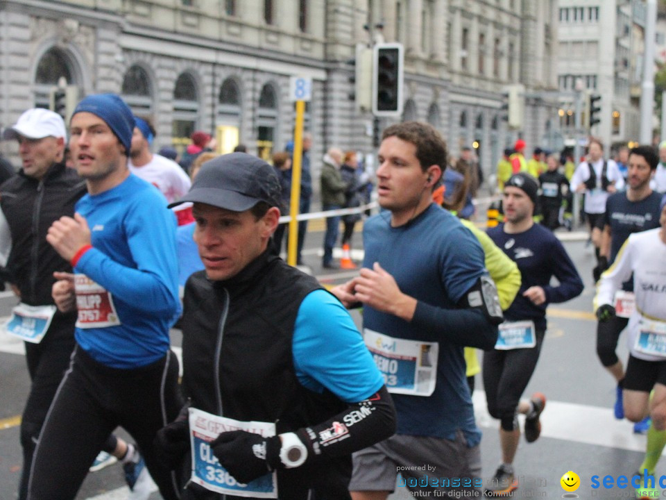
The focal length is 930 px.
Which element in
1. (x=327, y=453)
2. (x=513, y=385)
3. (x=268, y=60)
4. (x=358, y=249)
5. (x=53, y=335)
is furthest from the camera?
(x=268, y=60)

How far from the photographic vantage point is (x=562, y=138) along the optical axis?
192ft

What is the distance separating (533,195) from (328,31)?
37.8 metres

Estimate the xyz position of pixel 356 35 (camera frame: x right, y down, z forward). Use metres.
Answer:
(1.09, -10.07, 43.96)

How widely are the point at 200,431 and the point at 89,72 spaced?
25720 millimetres

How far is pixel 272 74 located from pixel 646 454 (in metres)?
33.8

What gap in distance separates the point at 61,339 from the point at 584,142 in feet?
95.5

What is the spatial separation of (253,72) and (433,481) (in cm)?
3402

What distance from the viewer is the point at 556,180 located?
1881 cm

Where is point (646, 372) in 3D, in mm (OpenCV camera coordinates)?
(1825, 712, 5407)

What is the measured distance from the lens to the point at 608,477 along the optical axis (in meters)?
5.59

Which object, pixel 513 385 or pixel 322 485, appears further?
pixel 513 385

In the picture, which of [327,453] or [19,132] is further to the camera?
[19,132]

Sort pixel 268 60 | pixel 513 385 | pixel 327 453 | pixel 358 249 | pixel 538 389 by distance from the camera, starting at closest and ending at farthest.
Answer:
pixel 327 453, pixel 513 385, pixel 538 389, pixel 358 249, pixel 268 60

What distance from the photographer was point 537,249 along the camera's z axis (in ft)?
19.1

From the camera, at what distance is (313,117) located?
40.8 metres

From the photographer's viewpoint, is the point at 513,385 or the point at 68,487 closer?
the point at 68,487

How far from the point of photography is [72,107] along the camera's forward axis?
868 inches

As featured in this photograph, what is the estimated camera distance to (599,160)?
15794 millimetres

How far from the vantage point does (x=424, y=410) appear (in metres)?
3.59

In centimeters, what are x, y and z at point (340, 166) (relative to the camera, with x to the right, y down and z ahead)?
(15, -156, 1748)

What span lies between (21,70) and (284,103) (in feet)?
49.4

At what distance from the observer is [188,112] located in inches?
1289
